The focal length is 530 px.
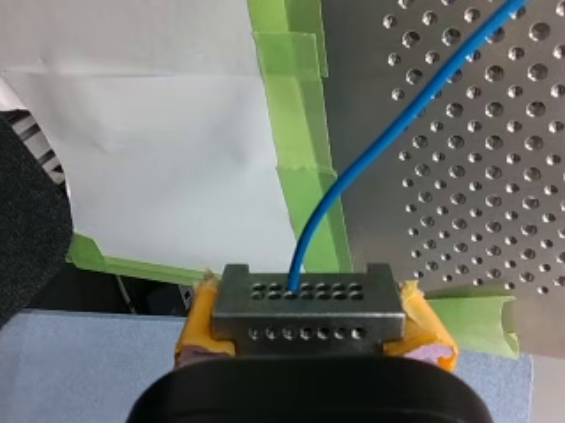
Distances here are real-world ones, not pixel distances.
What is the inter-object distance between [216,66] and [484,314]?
0.799 ft

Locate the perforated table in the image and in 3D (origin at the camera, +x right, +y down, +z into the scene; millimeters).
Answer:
[541, 177], at (143, -19, 291)

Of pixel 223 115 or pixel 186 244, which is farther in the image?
pixel 186 244

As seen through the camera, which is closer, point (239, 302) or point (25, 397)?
point (239, 302)

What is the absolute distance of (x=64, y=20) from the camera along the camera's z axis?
0.390m

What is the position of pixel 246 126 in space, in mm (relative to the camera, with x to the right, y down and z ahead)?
(-24, -57, 356)

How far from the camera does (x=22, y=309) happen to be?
0.512 metres

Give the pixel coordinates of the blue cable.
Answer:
(385, 136)

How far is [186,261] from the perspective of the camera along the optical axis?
0.500 metres

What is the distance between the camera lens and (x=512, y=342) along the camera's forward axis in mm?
377

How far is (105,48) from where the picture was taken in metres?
0.384

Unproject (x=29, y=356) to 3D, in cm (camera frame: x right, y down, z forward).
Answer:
(-26.5, 15.3, 56.3)

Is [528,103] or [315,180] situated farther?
[315,180]

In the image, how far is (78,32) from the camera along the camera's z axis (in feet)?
1.280

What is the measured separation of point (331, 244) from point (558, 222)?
154 millimetres

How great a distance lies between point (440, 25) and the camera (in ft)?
0.865

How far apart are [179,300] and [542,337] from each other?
72.0 centimetres

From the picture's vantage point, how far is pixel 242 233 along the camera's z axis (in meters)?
0.432

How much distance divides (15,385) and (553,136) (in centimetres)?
58.0
